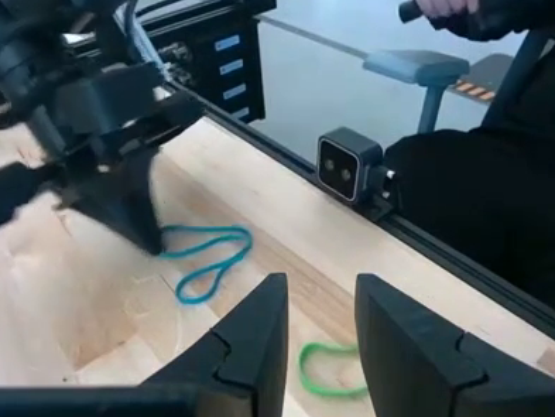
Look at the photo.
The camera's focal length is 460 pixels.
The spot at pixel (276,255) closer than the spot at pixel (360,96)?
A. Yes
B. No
A. Yes
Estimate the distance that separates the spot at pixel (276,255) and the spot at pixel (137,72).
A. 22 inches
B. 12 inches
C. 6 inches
C. 6 inches
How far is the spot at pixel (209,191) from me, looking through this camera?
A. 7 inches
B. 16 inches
B. 16 inches
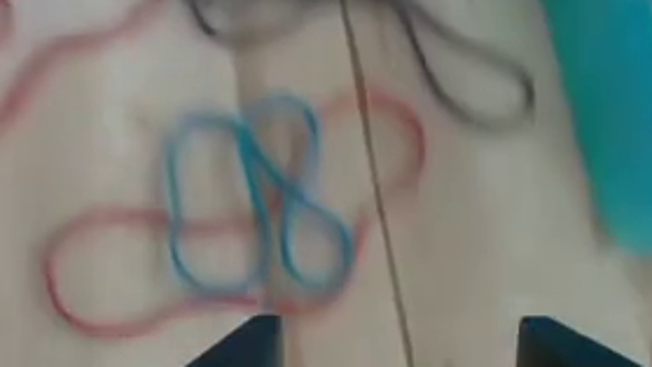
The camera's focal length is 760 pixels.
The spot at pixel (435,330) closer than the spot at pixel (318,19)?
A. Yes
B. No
A. Yes
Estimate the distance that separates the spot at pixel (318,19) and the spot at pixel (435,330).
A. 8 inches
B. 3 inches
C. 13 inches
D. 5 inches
D. 5 inches
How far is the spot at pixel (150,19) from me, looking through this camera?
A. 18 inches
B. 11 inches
B. 11 inches
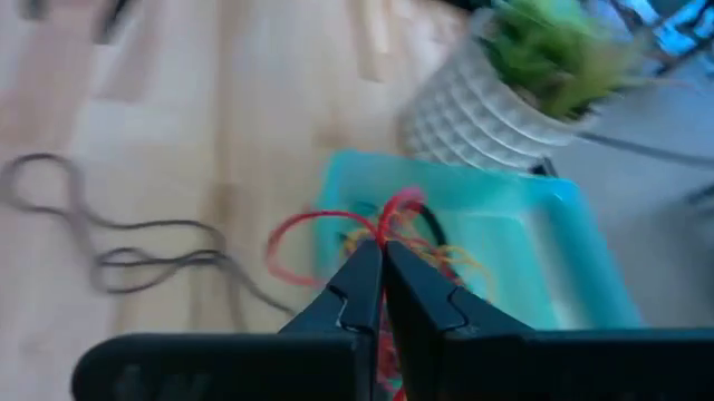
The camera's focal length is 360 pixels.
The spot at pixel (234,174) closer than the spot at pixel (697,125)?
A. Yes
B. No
A. Yes
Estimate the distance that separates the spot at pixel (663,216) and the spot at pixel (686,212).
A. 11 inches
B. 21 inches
A. 11 inches
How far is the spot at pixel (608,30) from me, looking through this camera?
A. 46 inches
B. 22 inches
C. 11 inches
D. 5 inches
C. 11 inches
